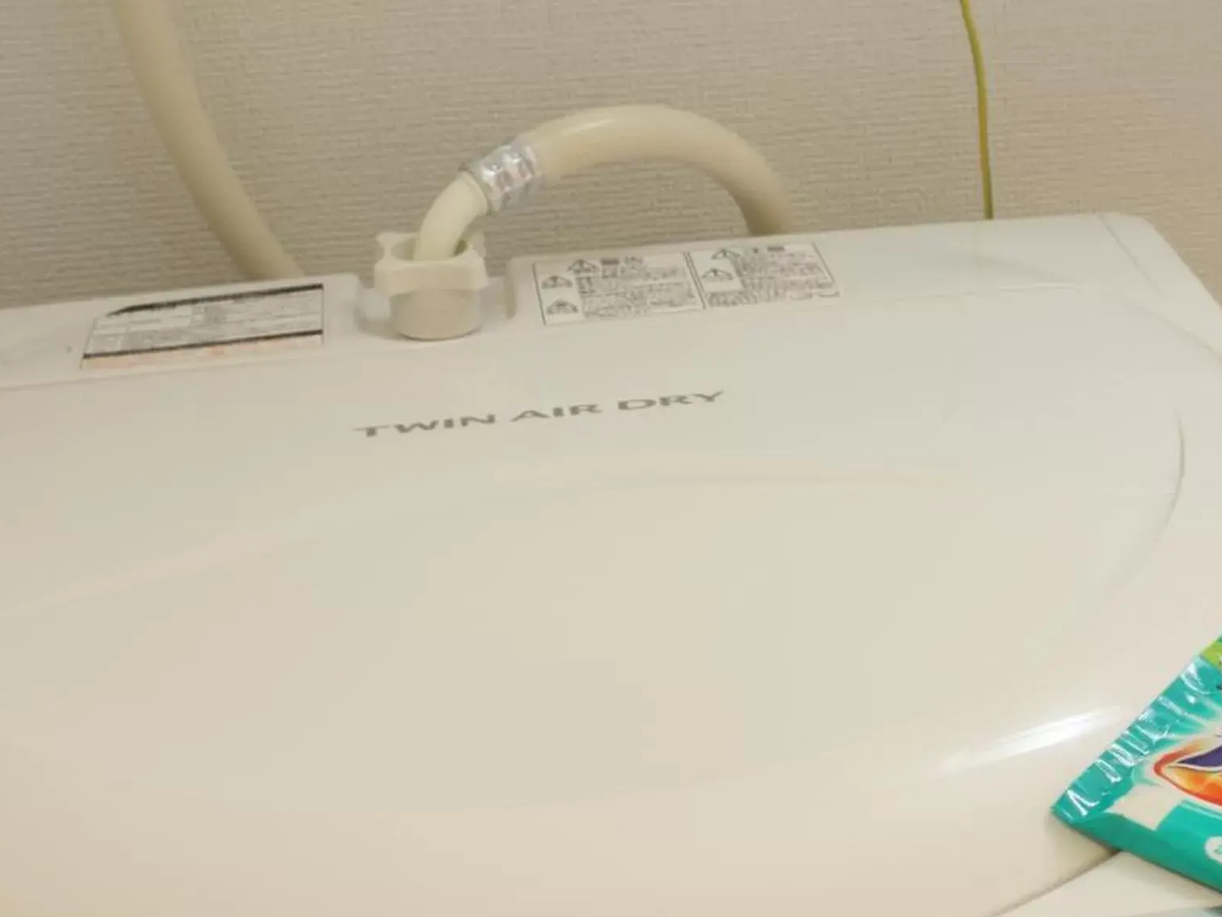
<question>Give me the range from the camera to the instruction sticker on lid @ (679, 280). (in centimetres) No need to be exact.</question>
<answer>107 cm.</answer>
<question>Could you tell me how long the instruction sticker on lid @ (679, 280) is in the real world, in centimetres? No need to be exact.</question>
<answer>11 cm.</answer>
